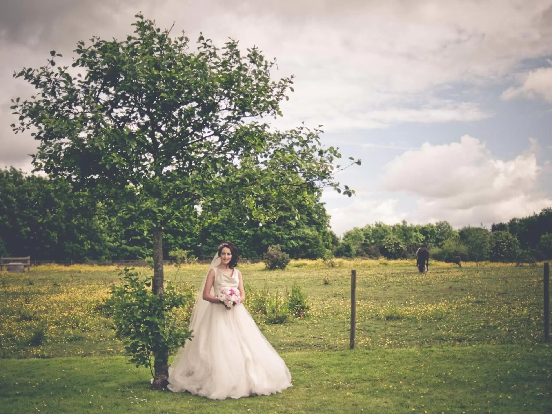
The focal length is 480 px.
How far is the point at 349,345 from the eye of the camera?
14504 mm

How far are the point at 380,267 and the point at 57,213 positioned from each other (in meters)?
46.0

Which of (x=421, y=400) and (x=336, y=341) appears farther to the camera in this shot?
(x=336, y=341)

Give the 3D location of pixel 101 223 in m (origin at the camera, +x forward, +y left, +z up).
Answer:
(11.19, 4.11, -0.38)

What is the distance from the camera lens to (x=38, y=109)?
9376 mm

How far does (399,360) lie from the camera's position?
41.1ft

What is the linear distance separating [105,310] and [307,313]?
11.5 meters

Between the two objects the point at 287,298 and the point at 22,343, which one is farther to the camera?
the point at 287,298

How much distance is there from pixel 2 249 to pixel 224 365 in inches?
2773

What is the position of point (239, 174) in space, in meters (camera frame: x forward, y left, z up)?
(9.48, 0.73, 0.65)

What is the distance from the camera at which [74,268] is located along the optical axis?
58179 mm

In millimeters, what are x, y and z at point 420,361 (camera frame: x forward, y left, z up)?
(12385, -3698, -3939)

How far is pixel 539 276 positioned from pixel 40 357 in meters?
31.4

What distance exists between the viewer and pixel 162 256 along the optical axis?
1039 cm

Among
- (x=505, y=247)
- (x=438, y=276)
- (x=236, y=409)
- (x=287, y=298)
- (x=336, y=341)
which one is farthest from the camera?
(x=505, y=247)

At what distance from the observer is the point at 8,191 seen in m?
77.9

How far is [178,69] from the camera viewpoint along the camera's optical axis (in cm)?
994

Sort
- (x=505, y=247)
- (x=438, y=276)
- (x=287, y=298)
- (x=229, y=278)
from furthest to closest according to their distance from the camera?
(x=505, y=247)
(x=438, y=276)
(x=287, y=298)
(x=229, y=278)

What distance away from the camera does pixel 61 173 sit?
975 cm

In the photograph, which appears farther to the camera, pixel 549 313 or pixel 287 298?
pixel 287 298

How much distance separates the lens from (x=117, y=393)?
988 centimetres

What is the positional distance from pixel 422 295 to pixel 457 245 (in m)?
44.6

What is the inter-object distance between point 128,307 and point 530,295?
21322mm
